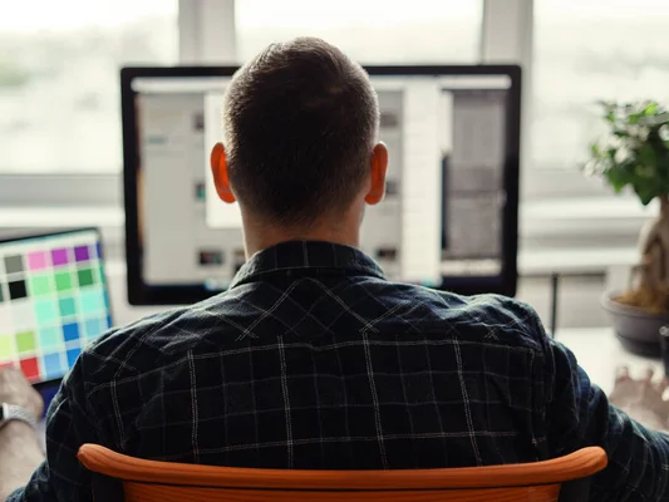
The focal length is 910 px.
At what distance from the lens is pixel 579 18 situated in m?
2.04

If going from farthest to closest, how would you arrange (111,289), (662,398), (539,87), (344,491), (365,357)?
1. (539,87)
2. (111,289)
3. (662,398)
4. (365,357)
5. (344,491)

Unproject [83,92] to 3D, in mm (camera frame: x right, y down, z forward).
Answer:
(-541, -342, 1964)

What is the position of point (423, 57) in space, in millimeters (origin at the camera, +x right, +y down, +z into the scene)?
(195, -425, 2008)

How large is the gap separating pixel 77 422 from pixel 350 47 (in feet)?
4.46

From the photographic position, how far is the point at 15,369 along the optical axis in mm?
1248

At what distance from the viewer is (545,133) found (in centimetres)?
209

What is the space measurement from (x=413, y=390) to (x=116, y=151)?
1377 mm

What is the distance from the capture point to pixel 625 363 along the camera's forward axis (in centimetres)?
153

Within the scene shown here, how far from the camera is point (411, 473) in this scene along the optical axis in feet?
2.15

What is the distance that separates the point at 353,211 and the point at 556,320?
3.35 feet

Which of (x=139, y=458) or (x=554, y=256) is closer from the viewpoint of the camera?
(x=139, y=458)

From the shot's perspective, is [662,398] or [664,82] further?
[664,82]

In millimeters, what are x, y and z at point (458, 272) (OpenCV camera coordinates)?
(196, 35, 1442)

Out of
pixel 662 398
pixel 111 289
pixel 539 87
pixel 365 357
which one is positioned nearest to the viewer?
pixel 365 357

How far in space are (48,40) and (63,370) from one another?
35.2 inches

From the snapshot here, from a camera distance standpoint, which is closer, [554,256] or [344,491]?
[344,491]

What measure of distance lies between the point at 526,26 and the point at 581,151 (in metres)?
0.34

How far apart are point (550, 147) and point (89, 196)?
40.9 inches

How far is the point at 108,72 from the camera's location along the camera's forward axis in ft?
6.43

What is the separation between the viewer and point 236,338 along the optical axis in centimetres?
79

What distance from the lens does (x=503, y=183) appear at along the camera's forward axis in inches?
56.2

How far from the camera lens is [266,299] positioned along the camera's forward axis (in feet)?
2.70
